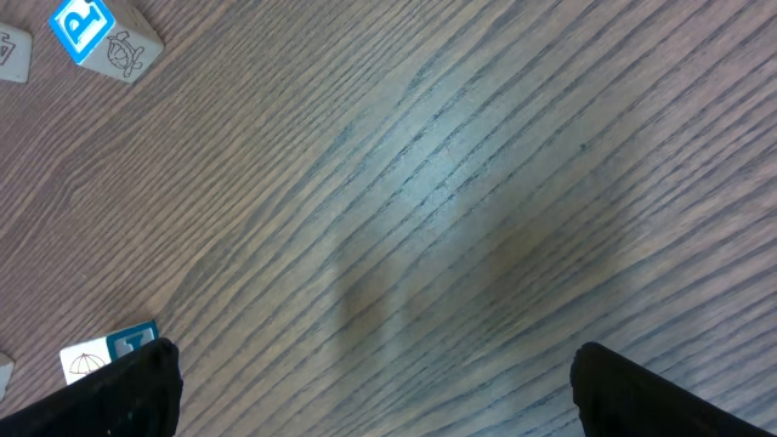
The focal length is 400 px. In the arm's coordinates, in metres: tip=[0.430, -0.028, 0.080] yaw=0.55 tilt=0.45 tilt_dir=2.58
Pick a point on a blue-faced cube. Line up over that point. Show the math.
Blue-faced cube: at (98, 30)
Spot straight below the gripper: (426, 287)
Error right in the picture ≈ -0.156 m
Error up in the picture ≈ 0.123 m
Picture right, in the arm's axes = (cos(yaw), sin(yaw)) = (cos(0.55), sin(0.55)) = (0.853, 0.523)
Picture up, in the arm's axes = (-sin(yaw), cos(yaw)) = (-0.523, 0.853)
Move = error right * picture right + error up * picture up = -0.156 * (0.853, 0.523) + 0.123 * (-0.523, 0.853) = (-0.197, 0.023) m
Target = tip + move = (0.430, -0.028) + (-0.197, 0.023) = (0.233, -0.005) m
Length of the move = sqrt((-0.197)^2 + 0.023^2) = 0.198 m
Lined up before moving (within 0.02 m)? 0.198 >= 0.02, so no
